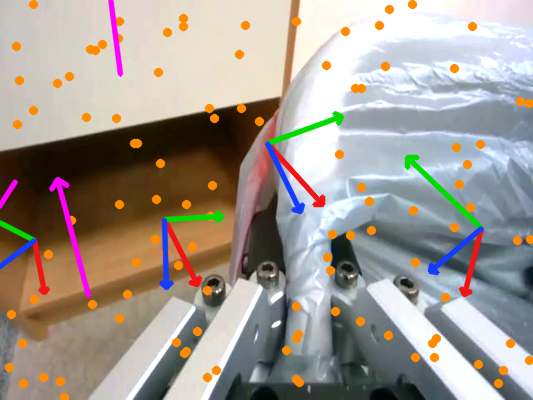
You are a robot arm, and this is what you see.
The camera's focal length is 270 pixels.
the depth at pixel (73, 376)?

around 16.2 inches

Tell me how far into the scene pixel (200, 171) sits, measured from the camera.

around 21.3 inches

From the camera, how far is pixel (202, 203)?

around 19.9 inches

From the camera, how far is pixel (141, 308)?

around 18.5 inches

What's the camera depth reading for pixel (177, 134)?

around 23.2 inches

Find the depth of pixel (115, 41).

around 8.3 inches

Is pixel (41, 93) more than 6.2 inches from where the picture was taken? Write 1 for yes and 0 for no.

1

